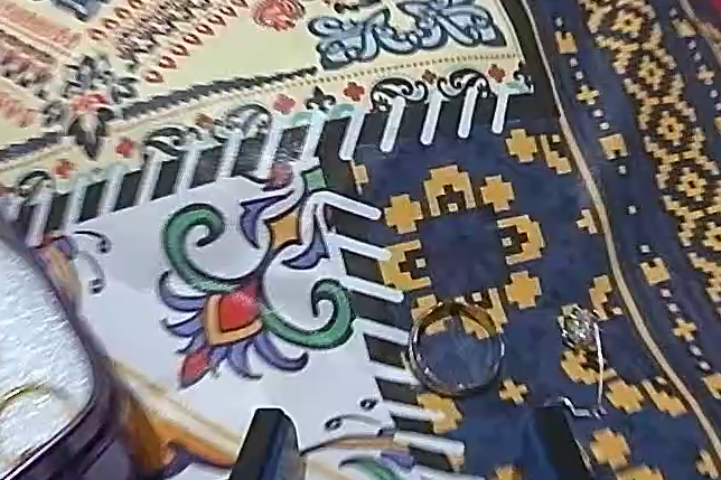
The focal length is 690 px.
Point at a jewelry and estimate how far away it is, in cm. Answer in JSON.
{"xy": [468, 314], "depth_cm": 16.2}
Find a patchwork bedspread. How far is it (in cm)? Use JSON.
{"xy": [263, 7], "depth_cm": 18.1}
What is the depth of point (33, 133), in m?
0.16
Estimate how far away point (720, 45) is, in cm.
21.4
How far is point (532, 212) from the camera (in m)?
0.17
